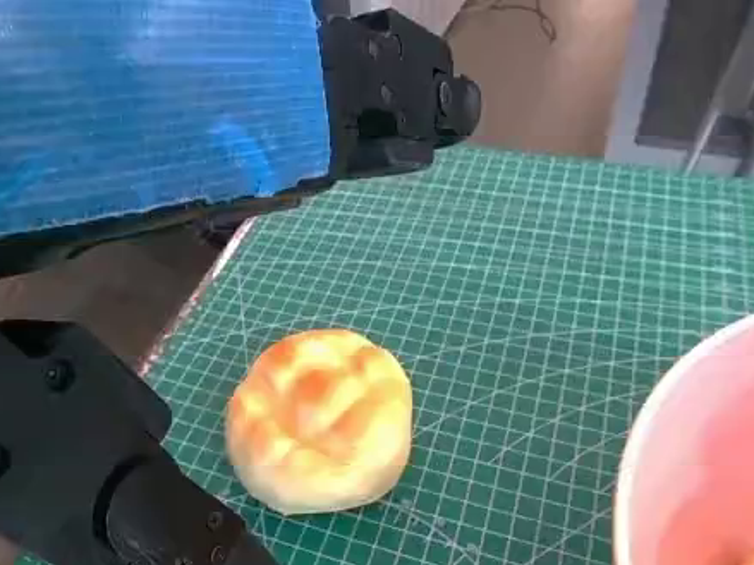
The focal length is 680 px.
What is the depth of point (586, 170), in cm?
42.1
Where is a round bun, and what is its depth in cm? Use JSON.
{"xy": [322, 419], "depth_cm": 25.7}
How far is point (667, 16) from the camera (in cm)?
125.1
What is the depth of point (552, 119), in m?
1.760
